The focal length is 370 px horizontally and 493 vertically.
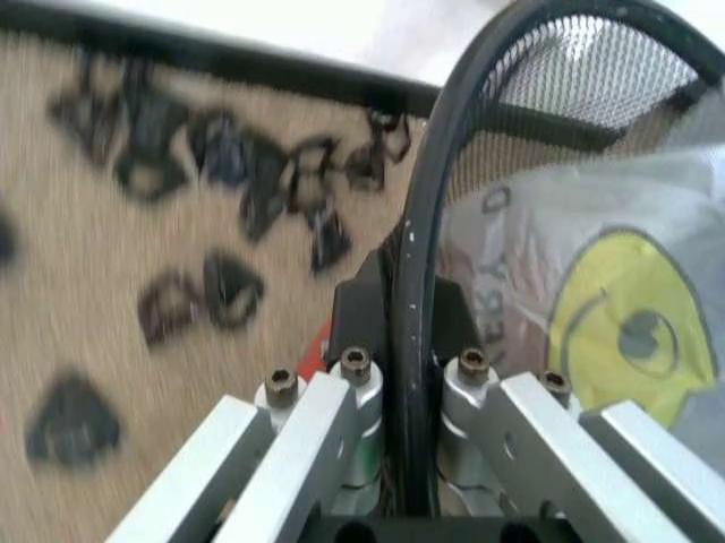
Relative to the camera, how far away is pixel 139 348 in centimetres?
34.8

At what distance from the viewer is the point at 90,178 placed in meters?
0.356

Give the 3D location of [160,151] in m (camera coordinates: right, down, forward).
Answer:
(-0.211, -0.099, 0.386)

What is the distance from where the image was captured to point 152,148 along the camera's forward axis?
0.383 m

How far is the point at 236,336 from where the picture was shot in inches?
15.23

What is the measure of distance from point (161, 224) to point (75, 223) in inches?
2.84

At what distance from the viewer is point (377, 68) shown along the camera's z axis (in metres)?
0.427

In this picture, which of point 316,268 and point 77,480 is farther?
point 316,268

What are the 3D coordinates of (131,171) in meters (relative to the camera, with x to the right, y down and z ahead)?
(-0.233, -0.080, 0.372)

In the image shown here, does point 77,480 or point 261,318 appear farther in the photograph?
point 261,318

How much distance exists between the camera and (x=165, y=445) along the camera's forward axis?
342 mm

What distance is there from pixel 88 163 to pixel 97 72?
0.074 meters

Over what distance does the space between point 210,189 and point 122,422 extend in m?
0.192

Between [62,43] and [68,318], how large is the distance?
198 millimetres

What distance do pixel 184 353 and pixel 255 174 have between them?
16.6 centimetres

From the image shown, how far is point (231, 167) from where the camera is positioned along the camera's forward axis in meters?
0.414

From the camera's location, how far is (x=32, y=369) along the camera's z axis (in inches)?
12.27

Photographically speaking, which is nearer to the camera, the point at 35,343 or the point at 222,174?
the point at 35,343

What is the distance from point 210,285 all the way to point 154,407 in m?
0.101

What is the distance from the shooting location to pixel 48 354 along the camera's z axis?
1.043 feet

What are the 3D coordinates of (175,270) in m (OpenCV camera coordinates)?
(-0.189, -0.003, 0.373)
